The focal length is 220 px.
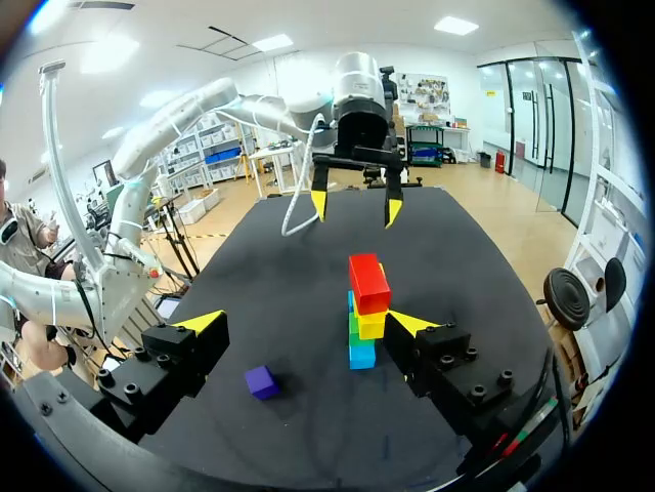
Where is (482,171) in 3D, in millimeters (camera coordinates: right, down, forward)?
(3186, -1255, 3016)

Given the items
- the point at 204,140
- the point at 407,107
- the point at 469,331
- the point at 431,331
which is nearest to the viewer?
the point at 431,331

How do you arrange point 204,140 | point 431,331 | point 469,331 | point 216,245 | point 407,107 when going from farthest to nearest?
1. point 204,140
2. point 407,107
3. point 216,245
4. point 469,331
5. point 431,331

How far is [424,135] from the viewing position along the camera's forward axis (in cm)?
346.5

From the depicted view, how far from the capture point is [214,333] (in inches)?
3.63

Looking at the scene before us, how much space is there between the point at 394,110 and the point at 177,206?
4280 millimetres

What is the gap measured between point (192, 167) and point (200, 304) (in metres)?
3.398

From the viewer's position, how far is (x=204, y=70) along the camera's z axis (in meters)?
2.984

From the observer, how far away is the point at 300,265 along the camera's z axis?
0.425m

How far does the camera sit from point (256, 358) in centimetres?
26.0

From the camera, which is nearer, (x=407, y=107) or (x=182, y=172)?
(x=182, y=172)

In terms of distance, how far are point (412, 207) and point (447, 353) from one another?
570 mm

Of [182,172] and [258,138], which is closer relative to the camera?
[182,172]

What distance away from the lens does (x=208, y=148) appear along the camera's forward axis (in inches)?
166.85

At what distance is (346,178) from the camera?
3.323 metres

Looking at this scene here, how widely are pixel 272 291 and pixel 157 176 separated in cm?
64.6

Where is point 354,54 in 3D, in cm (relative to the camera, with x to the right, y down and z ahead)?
(8.5, -38.0, 32.2)

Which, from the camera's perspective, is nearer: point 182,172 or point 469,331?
point 469,331

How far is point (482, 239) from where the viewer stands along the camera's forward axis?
389 mm

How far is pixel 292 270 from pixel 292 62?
14.970 feet

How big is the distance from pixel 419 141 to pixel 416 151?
25.1 cm

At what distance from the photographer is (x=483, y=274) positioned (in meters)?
0.307

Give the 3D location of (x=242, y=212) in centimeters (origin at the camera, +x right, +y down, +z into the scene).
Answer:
(-94.6, -33.8, 275.0)
